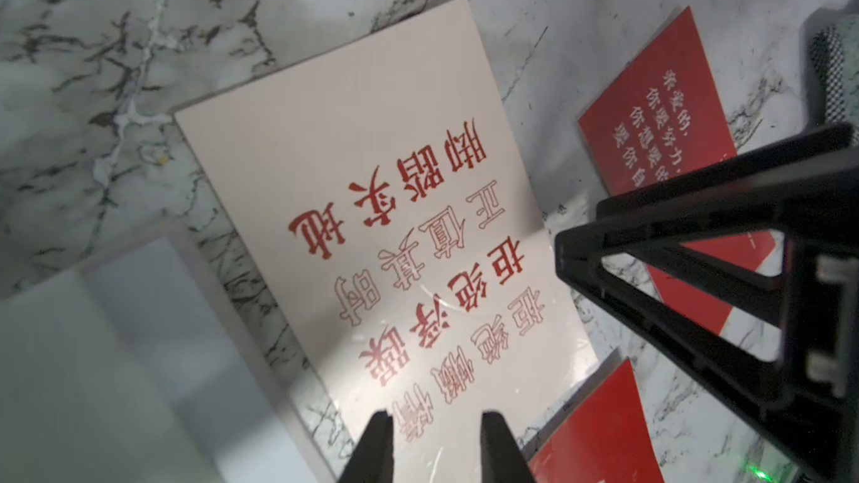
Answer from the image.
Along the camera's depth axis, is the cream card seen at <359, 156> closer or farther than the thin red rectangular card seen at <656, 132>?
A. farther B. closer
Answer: B. closer
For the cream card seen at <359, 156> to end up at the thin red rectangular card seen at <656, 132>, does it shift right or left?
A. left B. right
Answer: B. right
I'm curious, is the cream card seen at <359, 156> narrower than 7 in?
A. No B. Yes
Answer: B. Yes
